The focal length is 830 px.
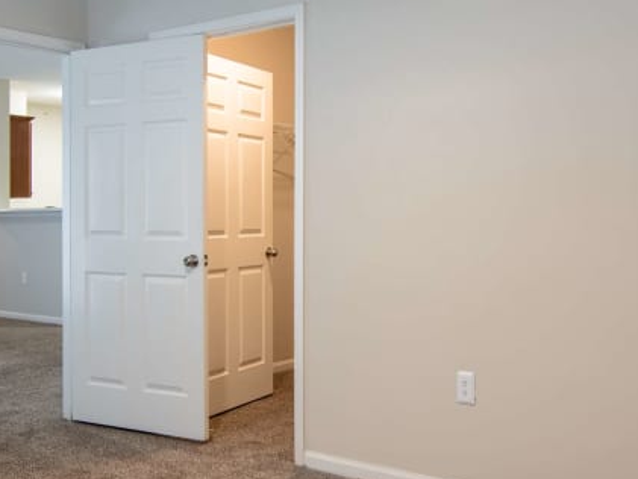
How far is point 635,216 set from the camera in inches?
110

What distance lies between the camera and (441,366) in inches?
128

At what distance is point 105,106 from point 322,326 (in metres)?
1.70

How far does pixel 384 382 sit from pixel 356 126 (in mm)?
1072

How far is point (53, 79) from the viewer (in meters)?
9.62

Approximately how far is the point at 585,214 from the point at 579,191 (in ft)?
0.27

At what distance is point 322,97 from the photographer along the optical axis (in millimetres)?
3621

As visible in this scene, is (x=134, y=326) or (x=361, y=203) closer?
(x=361, y=203)

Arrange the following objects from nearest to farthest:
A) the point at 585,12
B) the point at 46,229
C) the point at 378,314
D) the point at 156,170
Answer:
the point at 585,12 < the point at 378,314 < the point at 156,170 < the point at 46,229

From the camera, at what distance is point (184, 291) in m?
4.08

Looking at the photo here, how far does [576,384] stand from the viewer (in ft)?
9.55

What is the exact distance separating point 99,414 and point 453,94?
2.50 meters

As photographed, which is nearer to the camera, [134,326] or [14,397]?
[134,326]

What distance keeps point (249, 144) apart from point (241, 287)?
0.83m

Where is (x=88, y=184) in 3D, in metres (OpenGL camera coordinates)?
(-1.20, 0.29, -4.41)

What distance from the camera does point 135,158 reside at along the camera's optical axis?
4.24m

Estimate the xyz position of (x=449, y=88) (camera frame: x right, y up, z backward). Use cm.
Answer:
(51, 58, -324)

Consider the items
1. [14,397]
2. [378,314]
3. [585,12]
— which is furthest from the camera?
[14,397]

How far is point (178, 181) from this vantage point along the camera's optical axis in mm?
4109

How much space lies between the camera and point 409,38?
3352 mm

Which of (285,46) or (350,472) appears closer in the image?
(350,472)

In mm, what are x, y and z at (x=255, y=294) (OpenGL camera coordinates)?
(-381, -336, -5024)

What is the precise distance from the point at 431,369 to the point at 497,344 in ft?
1.01
